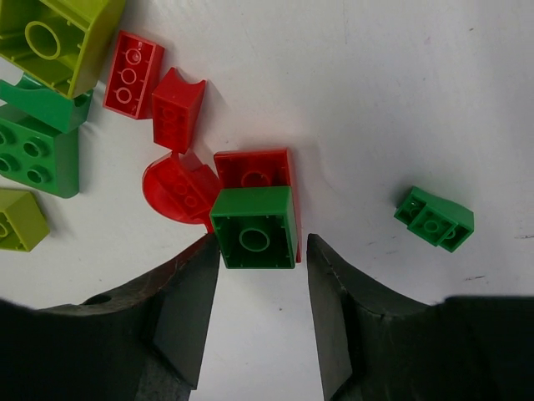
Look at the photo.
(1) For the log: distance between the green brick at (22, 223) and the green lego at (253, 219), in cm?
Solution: 14.8
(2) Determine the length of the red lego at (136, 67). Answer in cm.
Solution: 3.1
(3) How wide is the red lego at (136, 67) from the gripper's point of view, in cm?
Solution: 1.8
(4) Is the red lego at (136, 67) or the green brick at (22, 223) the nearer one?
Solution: red lego
